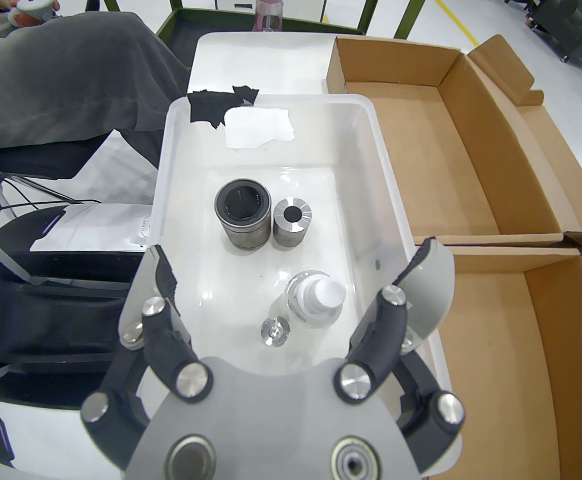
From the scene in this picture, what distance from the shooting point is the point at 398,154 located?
31.4cm

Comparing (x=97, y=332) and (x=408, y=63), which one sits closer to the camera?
(x=408, y=63)

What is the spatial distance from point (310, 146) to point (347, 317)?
0.206m

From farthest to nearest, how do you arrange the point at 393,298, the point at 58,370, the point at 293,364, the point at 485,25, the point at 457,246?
the point at 485,25, the point at 58,370, the point at 293,364, the point at 457,246, the point at 393,298

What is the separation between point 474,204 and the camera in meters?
0.289

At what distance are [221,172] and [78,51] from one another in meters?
0.340

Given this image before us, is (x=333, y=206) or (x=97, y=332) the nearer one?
(x=333, y=206)

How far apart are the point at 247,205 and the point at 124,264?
1.525 ft

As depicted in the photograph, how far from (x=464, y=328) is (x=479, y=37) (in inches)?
112.92

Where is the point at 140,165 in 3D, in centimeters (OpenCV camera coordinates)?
(-66.2, -30.0, 97.5)

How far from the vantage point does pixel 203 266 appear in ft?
0.813

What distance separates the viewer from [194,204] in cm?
27.3

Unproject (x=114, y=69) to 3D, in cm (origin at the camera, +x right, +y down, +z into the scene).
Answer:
(-30.1, -28.5, 35.8)

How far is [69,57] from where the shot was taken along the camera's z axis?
1.056ft

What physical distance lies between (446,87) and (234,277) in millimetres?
467

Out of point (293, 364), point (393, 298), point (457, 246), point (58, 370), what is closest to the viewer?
point (393, 298)

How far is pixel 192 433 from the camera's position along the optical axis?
47 mm

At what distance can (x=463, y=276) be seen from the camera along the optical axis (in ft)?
0.827

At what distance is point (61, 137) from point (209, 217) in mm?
437

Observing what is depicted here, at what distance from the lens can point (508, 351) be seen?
0.728ft

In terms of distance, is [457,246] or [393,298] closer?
[393,298]

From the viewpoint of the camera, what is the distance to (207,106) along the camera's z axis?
211mm

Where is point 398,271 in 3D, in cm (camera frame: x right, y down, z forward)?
(9.0, 3.2, 17.1)
